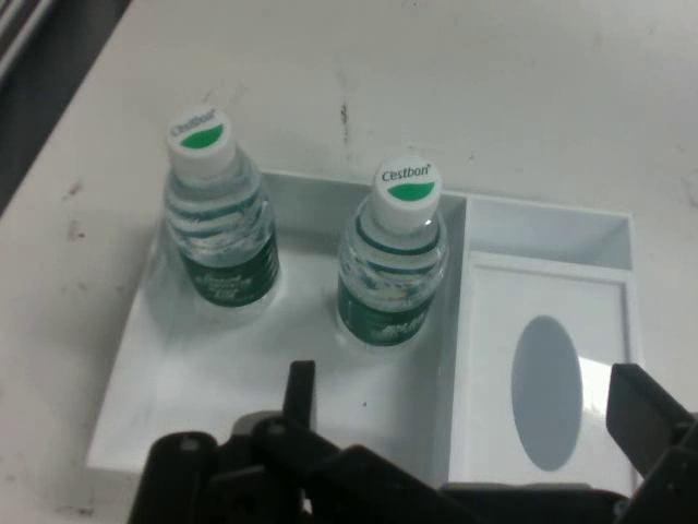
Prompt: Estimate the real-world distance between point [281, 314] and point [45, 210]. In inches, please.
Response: 7.9 inches.

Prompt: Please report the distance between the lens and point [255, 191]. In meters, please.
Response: 0.351 meters.

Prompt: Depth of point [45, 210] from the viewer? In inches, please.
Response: 19.8 inches.

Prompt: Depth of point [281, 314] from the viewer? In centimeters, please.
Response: 47.0 centimeters.

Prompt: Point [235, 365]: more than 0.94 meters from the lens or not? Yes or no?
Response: No.

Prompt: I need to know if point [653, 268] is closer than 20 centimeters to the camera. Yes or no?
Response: No.

